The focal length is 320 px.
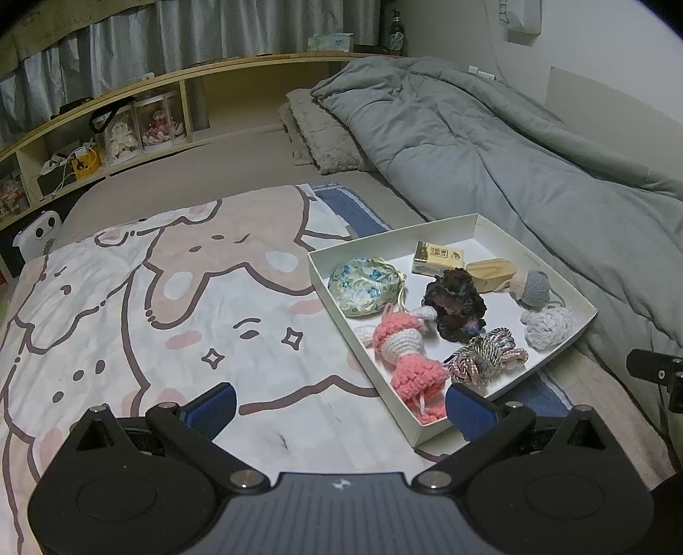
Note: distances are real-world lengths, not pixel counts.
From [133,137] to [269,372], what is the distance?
1.14 meters

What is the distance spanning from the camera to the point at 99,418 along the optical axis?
72 mm

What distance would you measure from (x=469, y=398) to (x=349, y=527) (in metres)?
0.09

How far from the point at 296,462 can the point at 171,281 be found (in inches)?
13.20

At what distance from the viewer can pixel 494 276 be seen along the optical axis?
40.5 centimetres

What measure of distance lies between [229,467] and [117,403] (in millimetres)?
324

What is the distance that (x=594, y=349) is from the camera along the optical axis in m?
0.34

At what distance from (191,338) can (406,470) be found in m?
0.29

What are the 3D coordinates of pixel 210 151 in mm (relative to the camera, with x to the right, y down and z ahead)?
(-428, -523, 889)

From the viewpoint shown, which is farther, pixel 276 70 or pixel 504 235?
pixel 276 70

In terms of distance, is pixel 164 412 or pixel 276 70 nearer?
pixel 164 412

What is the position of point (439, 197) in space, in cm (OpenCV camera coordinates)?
(18.7, -21.5, 55.7)

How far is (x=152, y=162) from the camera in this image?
2.840 feet

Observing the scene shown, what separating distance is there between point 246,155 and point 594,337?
3.227 ft

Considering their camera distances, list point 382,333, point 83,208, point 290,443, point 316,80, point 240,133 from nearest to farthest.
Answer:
point 290,443, point 382,333, point 83,208, point 240,133, point 316,80

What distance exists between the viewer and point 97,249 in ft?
1.63

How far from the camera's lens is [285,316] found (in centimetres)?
39.8

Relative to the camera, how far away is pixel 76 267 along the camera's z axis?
461 millimetres

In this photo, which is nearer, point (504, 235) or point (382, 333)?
point (382, 333)

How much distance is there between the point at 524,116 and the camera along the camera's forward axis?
0.58 metres

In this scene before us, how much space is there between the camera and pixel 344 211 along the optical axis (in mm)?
574

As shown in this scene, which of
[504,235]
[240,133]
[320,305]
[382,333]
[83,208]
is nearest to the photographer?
[382,333]

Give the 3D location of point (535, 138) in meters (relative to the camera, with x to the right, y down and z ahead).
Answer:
(0.478, -0.424, 0.591)
